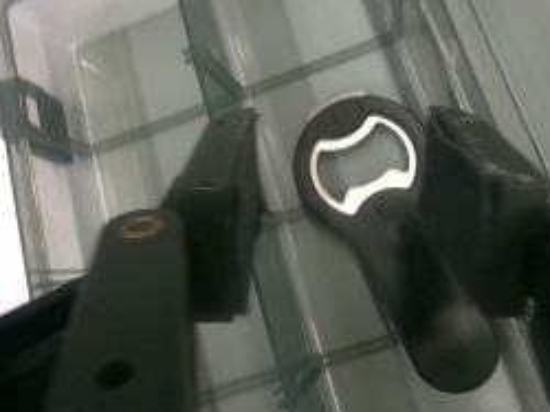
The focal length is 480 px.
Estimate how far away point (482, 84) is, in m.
0.163
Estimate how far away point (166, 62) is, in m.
0.187
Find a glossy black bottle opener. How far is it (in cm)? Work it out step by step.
Location: (438, 322)
Edges: (341, 102), (439, 388)
Apparent size = √((439 - 341)² + (388 - 102)²) = 302 px
Physical size ≈ 9.4 cm
Distance = focal length × physical size / apparent size = 480 × 9.4 / 302 = 14.9 cm
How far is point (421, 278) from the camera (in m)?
0.144
